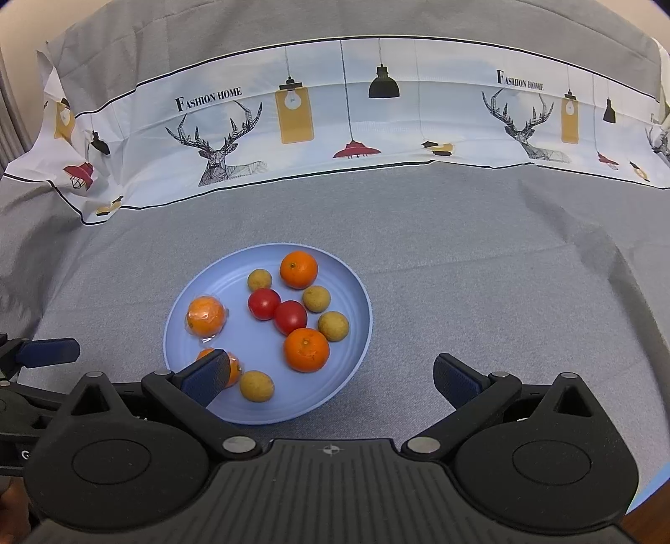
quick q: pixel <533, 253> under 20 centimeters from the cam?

No

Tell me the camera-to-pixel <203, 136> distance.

Roughly 53.1 centimeters

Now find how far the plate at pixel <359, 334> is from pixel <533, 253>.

Roughly 24.7 centimeters

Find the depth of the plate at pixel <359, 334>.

Roughly 27.7 centimeters

